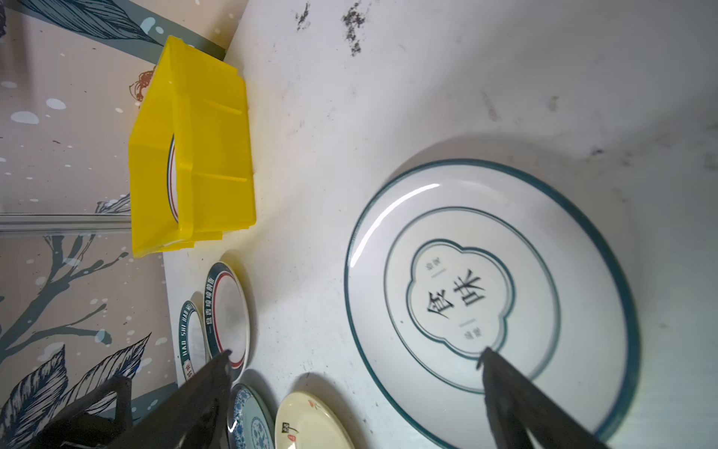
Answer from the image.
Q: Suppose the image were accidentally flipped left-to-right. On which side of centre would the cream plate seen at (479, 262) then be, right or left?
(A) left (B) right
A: (A) left
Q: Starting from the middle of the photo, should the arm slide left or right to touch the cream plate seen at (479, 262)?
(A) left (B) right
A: (B) right
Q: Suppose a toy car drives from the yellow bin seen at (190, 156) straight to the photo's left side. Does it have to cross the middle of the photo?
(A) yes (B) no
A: (B) no
